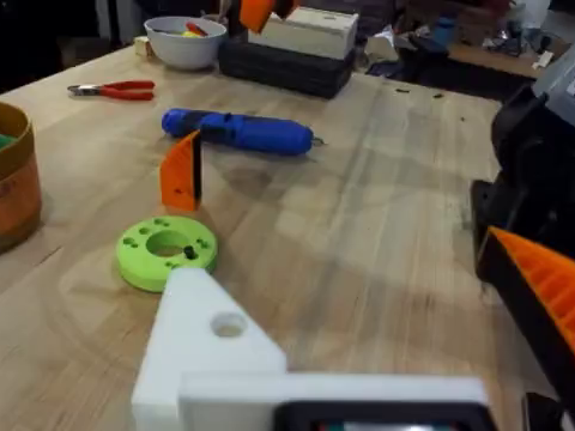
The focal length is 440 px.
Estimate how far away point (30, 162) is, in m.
0.385
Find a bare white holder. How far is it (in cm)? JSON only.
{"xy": [207, 347], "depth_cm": 12.4}
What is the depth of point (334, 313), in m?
0.374
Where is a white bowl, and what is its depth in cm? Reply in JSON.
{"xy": [185, 38], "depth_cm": 77.4}
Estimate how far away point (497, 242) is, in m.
0.199
